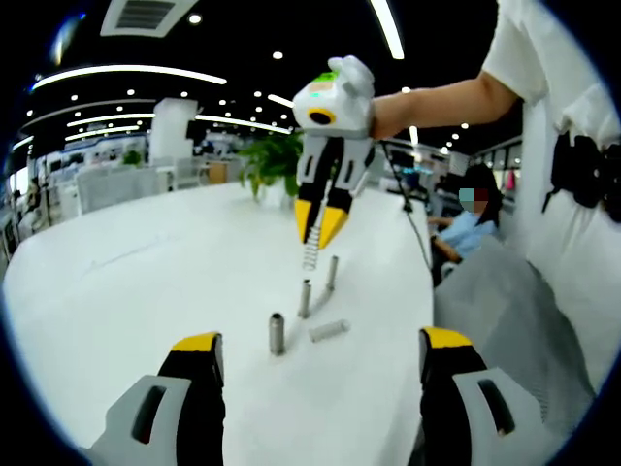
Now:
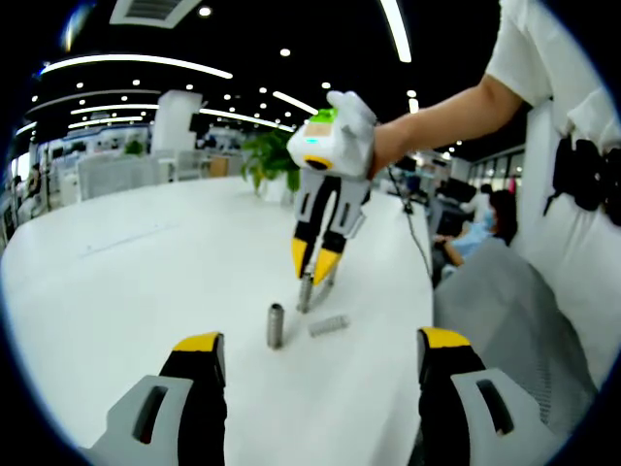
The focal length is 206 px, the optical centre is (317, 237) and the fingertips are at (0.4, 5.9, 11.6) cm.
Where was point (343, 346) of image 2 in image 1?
[344, 351]
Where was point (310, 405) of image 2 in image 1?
[312, 409]
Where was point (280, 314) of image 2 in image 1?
[281, 323]
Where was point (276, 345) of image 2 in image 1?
[278, 351]
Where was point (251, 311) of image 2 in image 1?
[253, 320]
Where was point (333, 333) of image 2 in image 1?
[334, 338]
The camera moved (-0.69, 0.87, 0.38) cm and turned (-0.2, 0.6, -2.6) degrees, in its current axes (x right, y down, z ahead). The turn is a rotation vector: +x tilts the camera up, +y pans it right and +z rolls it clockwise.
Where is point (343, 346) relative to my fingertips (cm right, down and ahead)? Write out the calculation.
Same point in image 1: (344, 351)
Lens distortion: too large to triangulate
Depth ≈ 21.7 cm
Right of the camera ≈ 3.1 cm
Down from the camera ≈ 12.8 cm
Offset = (right, down, depth) - fingertips = (3.1, 12.8, 21.7) - (0.4, 5.9, 11.6) = (2.7, 6.9, 10.1) cm
Is that point where the fingertips would close? no
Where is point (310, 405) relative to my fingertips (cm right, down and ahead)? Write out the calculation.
Same point in image 1: (312, 409)
Lens distortion: too large to triangulate
Depth ≈ 14.1 cm
Right of the camera ≈ -0.6 cm
Down from the camera ≈ 15.1 cm
Offset = (right, down, depth) - fingertips = (-0.6, 15.1, 14.1) - (0.4, 5.9, 11.6) = (-1.0, 9.2, 2.5) cm
Is that point where the fingertips would close? no
